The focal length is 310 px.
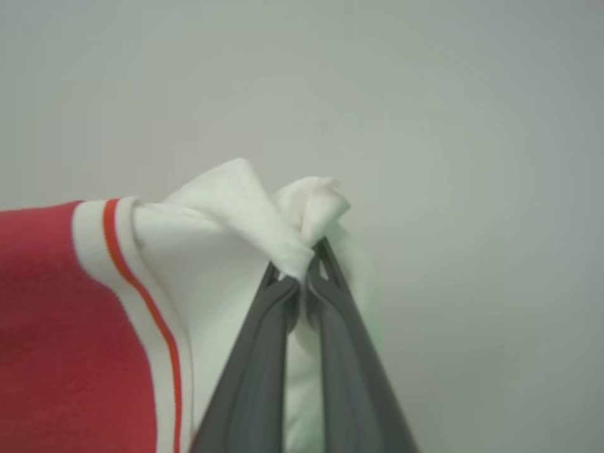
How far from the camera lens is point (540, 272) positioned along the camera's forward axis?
9.20 inches

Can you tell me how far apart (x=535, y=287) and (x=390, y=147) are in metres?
0.16

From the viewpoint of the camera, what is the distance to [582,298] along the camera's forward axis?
0.23m

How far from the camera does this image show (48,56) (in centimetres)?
18.6

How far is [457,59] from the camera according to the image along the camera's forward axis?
0.655 feet

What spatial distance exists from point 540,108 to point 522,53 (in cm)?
4.0

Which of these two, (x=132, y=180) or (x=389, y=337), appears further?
(x=389, y=337)

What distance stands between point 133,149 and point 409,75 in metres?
0.19

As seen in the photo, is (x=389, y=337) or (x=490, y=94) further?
(x=389, y=337)

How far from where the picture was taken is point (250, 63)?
191 millimetres

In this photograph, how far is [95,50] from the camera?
0.611ft

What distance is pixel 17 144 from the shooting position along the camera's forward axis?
191 mm

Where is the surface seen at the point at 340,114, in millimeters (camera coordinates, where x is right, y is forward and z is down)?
(25, 202, -75)

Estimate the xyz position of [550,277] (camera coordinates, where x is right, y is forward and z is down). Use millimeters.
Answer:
(194, 234, 40)

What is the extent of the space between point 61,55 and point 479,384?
0.39m

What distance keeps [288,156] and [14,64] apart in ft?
0.61

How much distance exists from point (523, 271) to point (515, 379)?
9.4cm

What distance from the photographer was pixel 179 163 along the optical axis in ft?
0.68

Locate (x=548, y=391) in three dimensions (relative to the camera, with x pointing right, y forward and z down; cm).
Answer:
(20.9, 25.1, 14.0)

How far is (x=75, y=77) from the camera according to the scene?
0.19 meters
